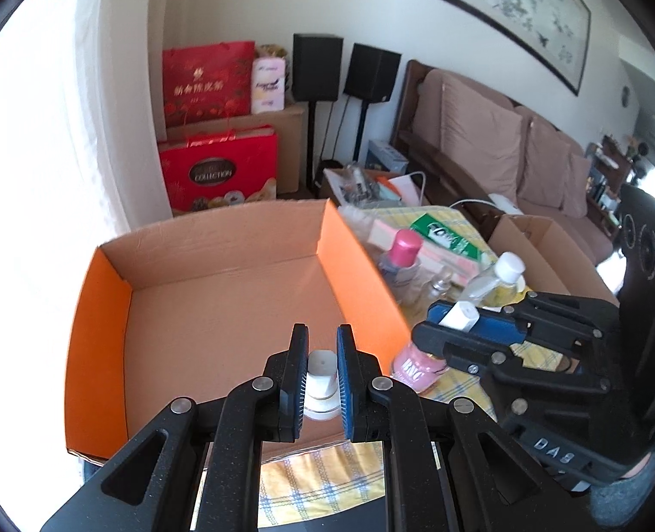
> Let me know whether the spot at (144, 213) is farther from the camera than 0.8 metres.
no
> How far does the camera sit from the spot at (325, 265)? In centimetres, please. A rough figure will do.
about 35 centimetres
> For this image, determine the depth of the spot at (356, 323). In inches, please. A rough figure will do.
about 11 inches
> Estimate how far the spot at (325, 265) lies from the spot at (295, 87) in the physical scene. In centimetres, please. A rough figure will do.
about 63 centimetres
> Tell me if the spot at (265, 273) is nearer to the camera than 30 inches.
yes
